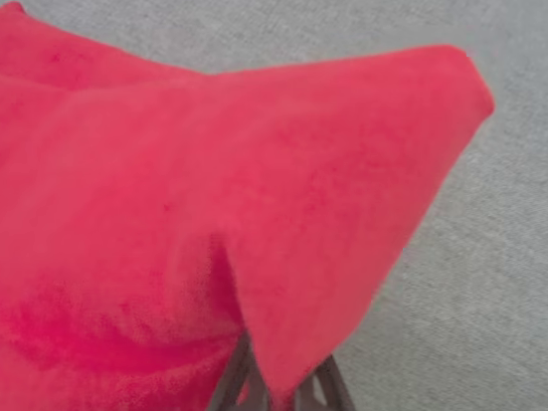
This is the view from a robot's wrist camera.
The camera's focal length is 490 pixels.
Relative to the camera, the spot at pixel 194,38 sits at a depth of 23.5cm.
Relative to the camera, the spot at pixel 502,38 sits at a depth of 25.7cm.
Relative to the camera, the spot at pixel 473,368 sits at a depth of 18.4cm.
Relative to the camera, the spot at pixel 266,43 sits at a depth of 23.7cm.
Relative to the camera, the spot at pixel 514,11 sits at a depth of 26.7cm.
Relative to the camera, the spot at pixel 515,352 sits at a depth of 18.8cm.
